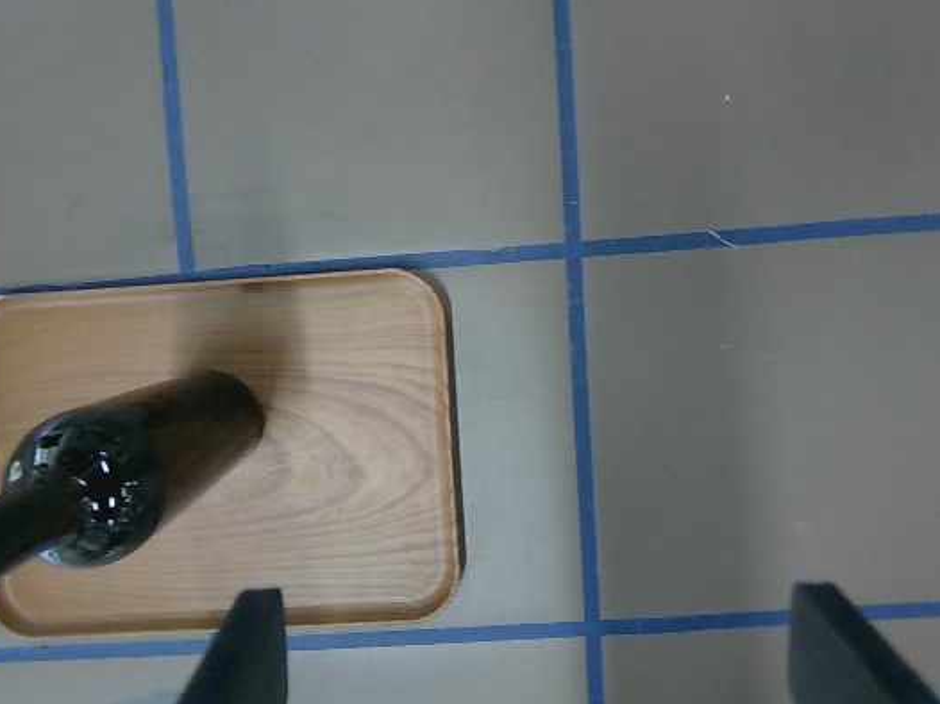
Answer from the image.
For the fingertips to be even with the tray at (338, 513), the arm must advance 36 centimeters.
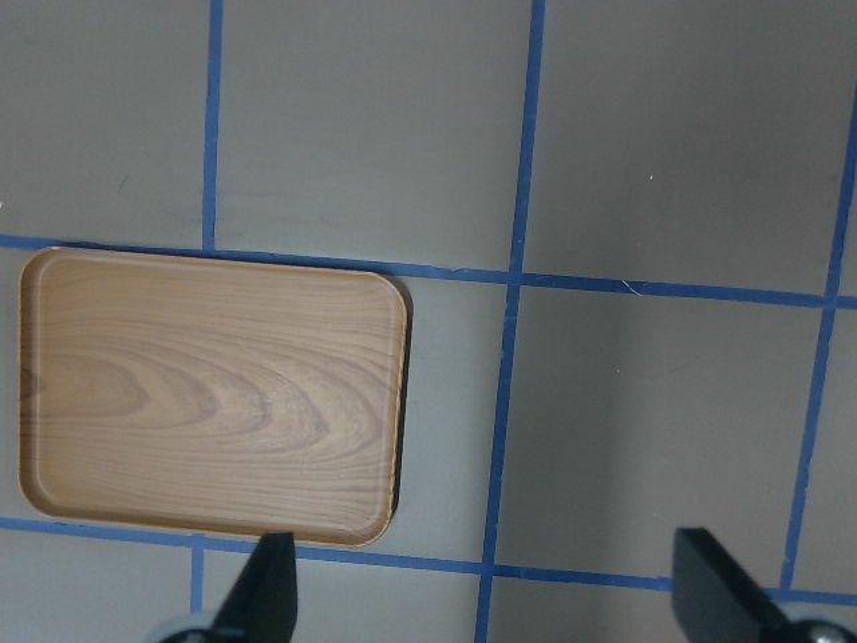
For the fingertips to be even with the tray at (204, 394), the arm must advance 34 centimeters.
